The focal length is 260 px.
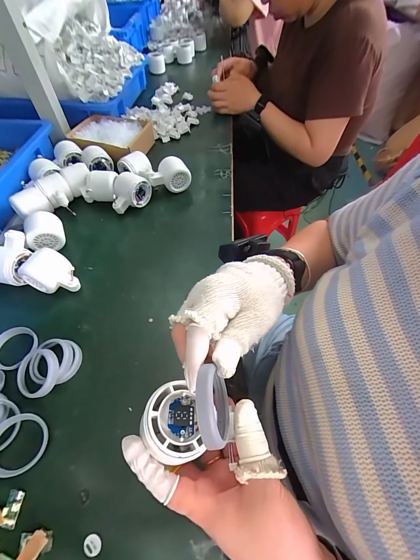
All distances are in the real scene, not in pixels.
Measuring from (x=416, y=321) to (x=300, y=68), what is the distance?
0.836 meters

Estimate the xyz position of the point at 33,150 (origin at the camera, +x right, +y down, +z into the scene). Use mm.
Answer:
(-379, -277, 554)

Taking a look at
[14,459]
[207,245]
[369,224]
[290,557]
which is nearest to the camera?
[290,557]

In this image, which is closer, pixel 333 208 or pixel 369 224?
pixel 369 224

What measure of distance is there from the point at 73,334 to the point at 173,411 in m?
0.243

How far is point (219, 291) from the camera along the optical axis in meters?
0.217

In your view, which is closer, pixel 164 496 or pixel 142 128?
pixel 164 496

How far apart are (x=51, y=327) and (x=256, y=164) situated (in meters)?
0.816

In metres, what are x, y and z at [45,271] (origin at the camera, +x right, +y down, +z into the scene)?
(-0.250, -0.013, 0.394)

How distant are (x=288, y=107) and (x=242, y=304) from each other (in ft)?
2.573

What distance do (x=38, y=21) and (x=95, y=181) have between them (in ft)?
1.320

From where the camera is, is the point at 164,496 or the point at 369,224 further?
the point at 369,224

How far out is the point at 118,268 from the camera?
450mm

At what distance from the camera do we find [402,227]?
22.1 centimetres

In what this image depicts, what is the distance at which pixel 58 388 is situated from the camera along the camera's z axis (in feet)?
1.097

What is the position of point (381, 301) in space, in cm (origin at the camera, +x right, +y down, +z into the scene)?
(13.9, 1.7, 21.0)

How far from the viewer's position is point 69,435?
30.6 centimetres

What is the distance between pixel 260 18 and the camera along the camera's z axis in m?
1.508

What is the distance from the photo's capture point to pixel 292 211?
107.1cm

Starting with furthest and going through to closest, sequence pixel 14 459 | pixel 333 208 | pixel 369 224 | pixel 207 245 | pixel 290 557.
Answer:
pixel 333 208 > pixel 207 245 > pixel 14 459 > pixel 369 224 > pixel 290 557

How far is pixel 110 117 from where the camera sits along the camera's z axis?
2.210 feet

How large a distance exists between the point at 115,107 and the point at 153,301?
1.978 feet

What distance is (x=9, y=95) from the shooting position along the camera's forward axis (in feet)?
2.208
